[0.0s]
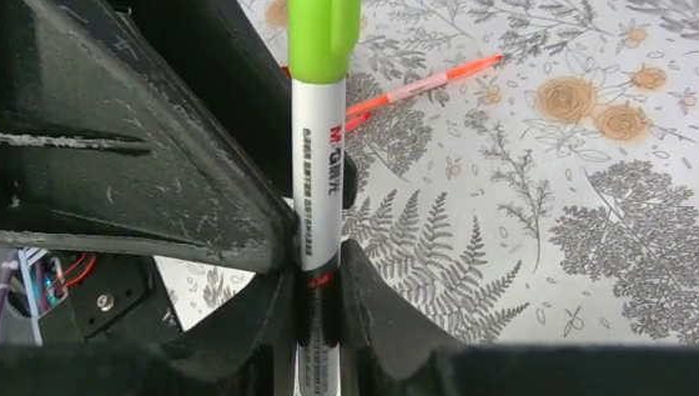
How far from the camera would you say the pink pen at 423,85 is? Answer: 43 centimetres
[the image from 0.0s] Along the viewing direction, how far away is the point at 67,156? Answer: 12 centimetres
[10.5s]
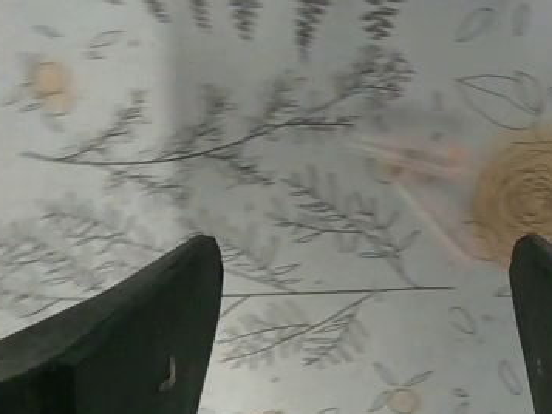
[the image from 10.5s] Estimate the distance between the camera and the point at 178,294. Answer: 12 centimetres
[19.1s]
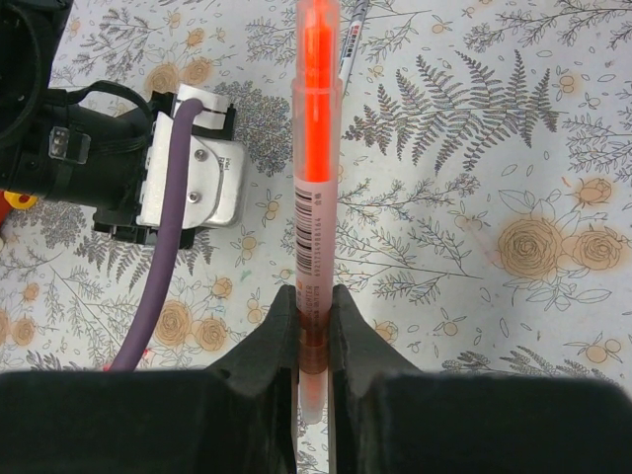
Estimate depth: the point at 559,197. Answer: 29 centimetres
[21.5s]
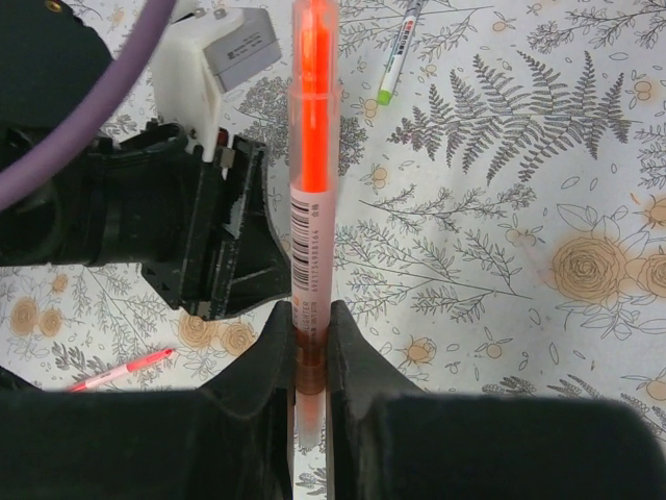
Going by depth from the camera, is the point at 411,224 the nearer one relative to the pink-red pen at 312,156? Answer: no
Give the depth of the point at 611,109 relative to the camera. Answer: 30 centimetres
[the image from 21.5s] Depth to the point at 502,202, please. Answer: 31 centimetres
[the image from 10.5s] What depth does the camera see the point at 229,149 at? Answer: 21 centimetres
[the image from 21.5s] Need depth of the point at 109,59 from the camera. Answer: 14 centimetres
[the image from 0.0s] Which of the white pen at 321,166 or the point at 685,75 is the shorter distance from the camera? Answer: the white pen at 321,166
